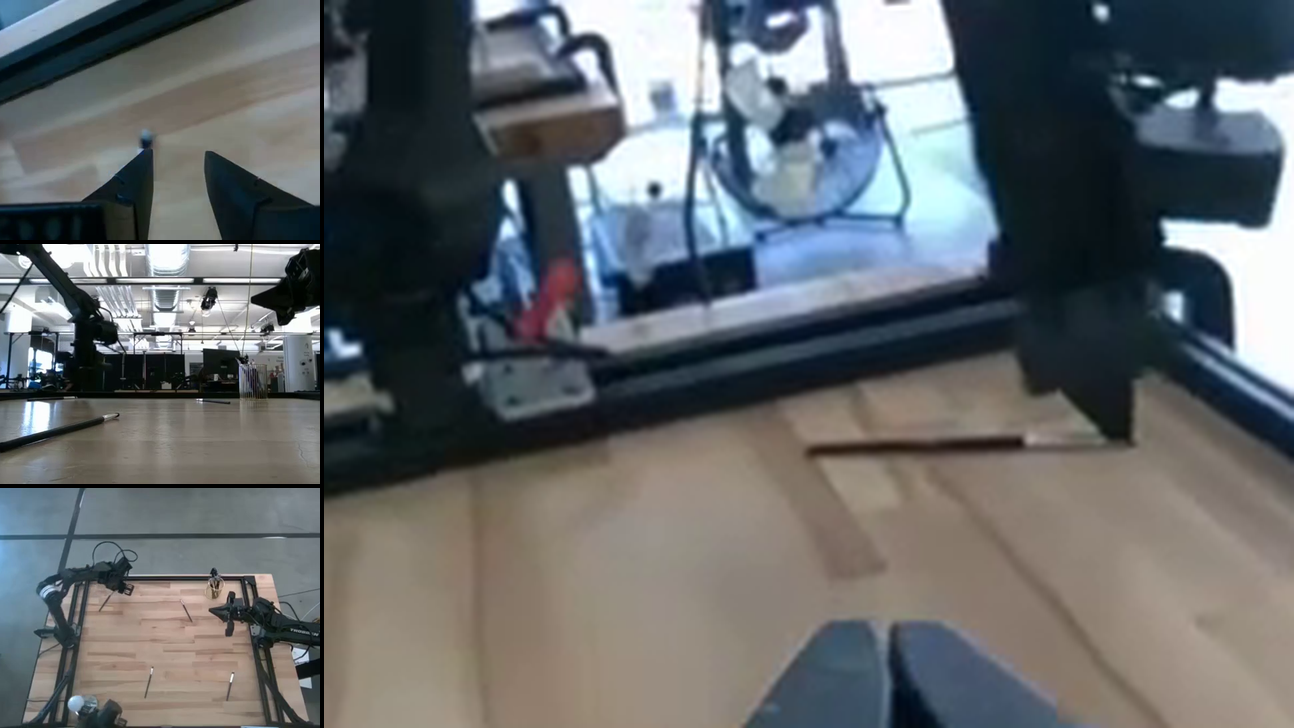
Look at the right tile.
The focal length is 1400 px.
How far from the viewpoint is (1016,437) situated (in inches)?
26.24

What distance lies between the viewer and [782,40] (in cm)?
456.6

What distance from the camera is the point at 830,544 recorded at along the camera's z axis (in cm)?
58.7

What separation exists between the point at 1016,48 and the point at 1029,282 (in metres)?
0.09

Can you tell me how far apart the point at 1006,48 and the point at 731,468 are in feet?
0.85

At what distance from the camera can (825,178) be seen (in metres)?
4.28

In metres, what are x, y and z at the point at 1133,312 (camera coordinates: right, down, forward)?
(0.123, -0.019, 0.542)

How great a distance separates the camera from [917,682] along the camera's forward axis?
9.1cm

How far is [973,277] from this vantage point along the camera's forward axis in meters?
0.83

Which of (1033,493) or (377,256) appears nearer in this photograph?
(1033,493)

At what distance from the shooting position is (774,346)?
798 millimetres

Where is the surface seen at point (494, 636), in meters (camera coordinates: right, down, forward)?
(-0.126, 0.109, 0.553)

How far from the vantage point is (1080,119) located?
1.669 feet

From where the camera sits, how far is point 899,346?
76.5cm

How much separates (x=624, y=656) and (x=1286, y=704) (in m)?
0.24

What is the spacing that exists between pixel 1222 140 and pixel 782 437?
0.28 meters

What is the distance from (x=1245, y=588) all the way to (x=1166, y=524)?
5.8cm

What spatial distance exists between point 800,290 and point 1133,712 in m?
0.47

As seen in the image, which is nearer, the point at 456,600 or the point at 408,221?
the point at 456,600

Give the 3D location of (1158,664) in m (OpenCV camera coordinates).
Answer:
(0.119, 0.103, 0.476)
